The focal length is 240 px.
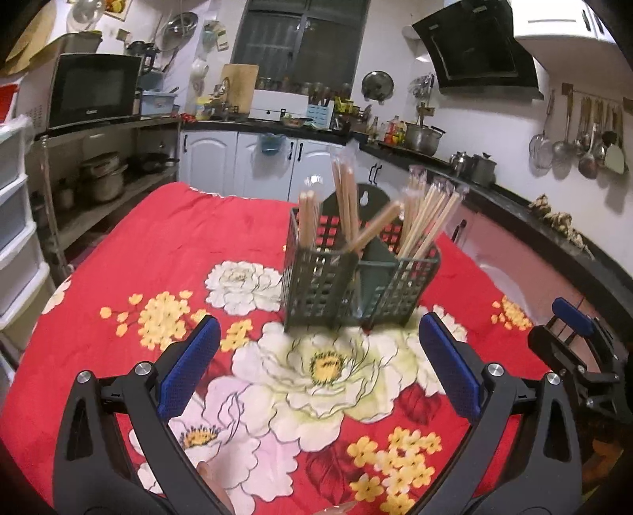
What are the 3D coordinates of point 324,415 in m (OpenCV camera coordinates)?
(0.008, 0.146, 0.183)

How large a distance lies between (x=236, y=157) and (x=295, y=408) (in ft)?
5.36

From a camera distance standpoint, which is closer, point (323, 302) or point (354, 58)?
point (323, 302)

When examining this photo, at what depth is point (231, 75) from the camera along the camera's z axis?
5.243ft

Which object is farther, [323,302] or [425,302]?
[425,302]

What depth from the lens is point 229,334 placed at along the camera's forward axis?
24.5 centimetres

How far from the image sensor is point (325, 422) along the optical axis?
0.581 ft

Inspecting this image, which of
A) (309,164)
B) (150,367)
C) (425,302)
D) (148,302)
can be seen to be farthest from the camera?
(309,164)

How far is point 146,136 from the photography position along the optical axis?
1.28 m

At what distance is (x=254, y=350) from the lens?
0.761 ft

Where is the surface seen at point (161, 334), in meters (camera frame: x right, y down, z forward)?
(-0.170, 0.091, 0.218)

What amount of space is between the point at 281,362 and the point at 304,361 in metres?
0.02

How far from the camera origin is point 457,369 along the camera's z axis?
0.232 feet

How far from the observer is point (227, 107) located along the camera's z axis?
166.7 cm

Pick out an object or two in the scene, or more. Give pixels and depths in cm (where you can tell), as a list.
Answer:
- dark green lattice utensil holder (358, 281): 26.3 cm
- microwave (92, 89)
- red floral cloth (158, 254): 32.7 cm

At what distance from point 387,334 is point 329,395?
0.12 meters

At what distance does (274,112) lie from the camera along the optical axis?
186.0 cm

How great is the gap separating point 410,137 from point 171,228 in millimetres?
1377
